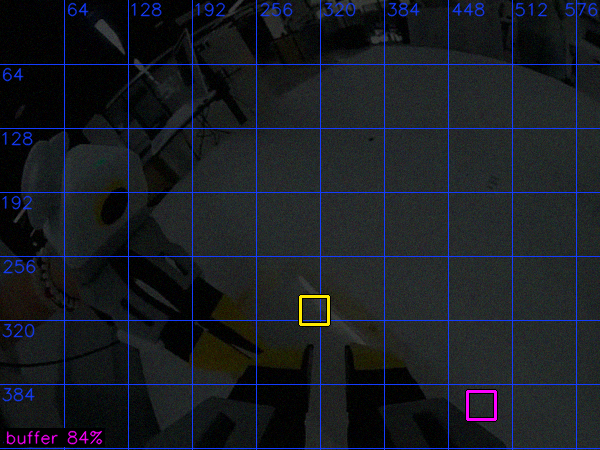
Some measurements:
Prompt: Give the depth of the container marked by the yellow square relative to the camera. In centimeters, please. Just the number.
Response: 24.4

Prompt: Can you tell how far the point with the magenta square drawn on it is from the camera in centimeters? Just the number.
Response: 11.0

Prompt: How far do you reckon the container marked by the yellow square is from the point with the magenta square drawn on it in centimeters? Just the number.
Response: 19.9

